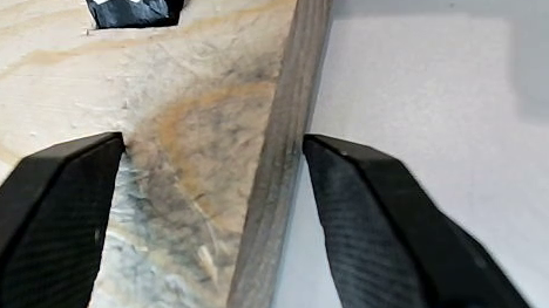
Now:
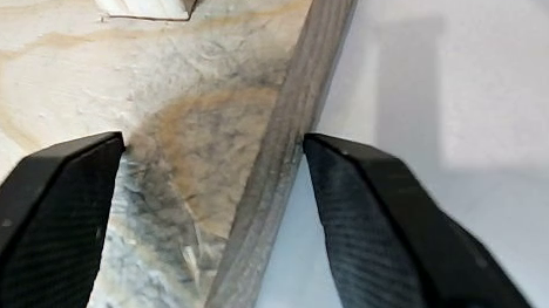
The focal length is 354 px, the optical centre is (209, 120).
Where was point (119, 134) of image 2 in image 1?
on the gripper
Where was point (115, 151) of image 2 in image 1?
on the gripper
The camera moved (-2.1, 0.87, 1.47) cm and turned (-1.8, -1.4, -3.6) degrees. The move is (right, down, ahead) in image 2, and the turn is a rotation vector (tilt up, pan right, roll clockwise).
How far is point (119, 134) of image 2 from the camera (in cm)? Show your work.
In image 1: it moves with the camera, so can't triangulate
Estimated depth ≈ 9.4 cm
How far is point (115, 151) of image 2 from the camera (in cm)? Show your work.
In image 1: it moves with the camera, so can't triangulate
Estimated depth ≈ 8.9 cm
